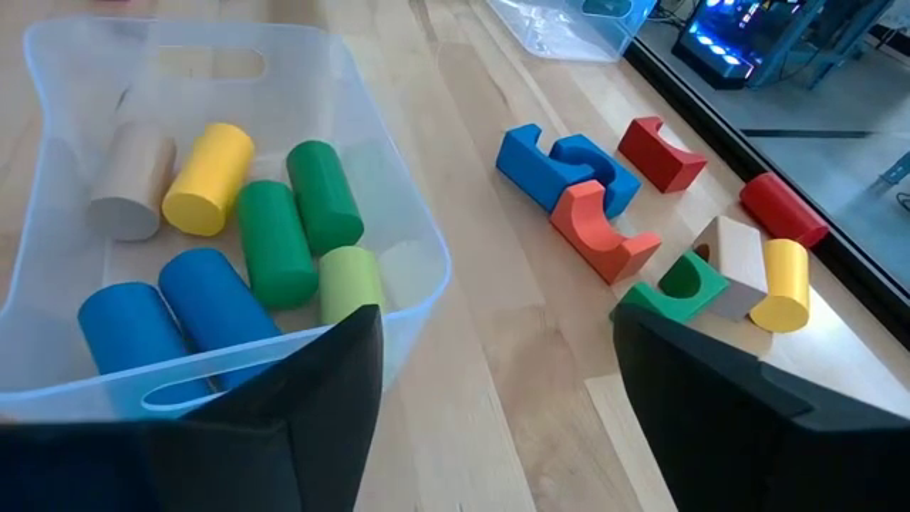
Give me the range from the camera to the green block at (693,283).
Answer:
269 mm
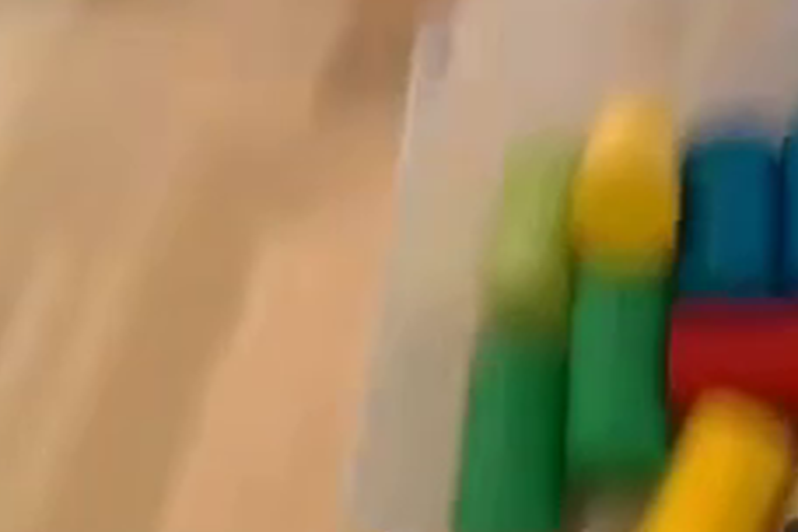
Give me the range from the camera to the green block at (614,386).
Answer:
312 mm
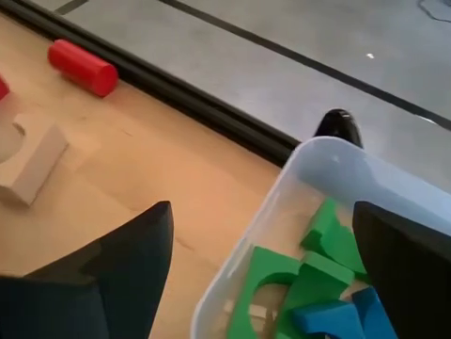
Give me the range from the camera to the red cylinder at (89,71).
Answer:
272 mm
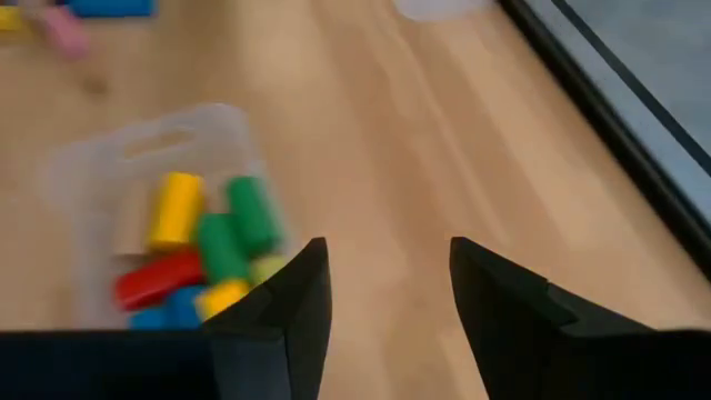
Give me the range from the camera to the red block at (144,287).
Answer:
259 mm
